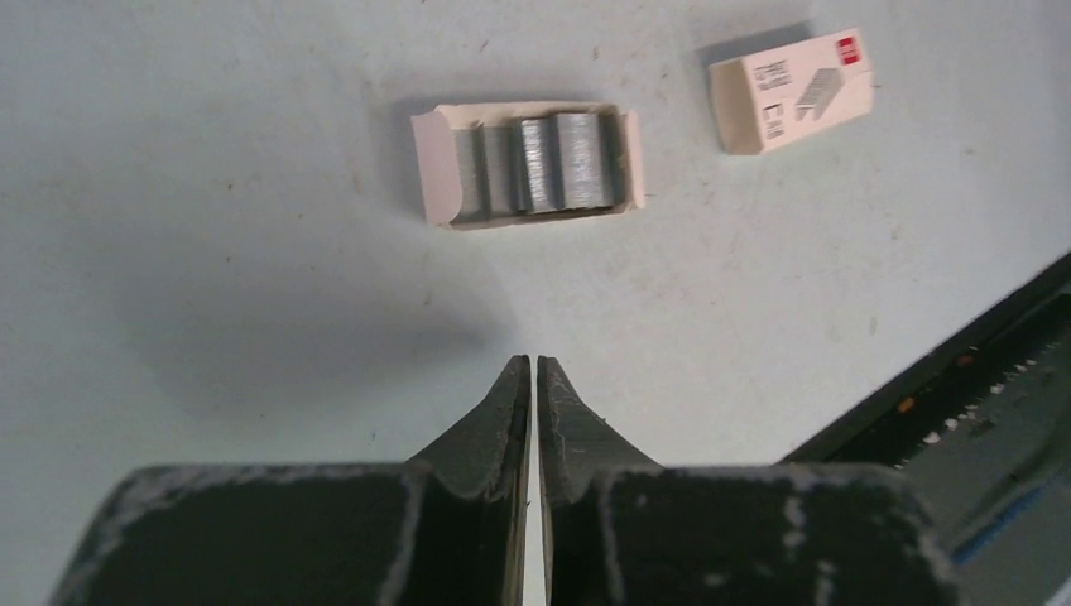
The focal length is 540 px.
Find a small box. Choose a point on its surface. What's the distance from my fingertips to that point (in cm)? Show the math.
Where the fingertips would meet: pixel (532, 369), depth ≈ 14.9 cm
Small box: pixel (793, 89), depth ≈ 17.3 cm
Forward = object depth − fingertip depth = 17.3 − 14.9 = 2.4 cm
Right of the fingertips ≈ 8.4 cm
Down from the fingertips ≈ -8.7 cm
Total distance = √(forward² + right² + down²) = √(2.4² + 8.4² + (-8.7)²) = 12.3 cm
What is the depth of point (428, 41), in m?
0.15
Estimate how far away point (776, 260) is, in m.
0.20
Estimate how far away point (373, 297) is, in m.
0.15
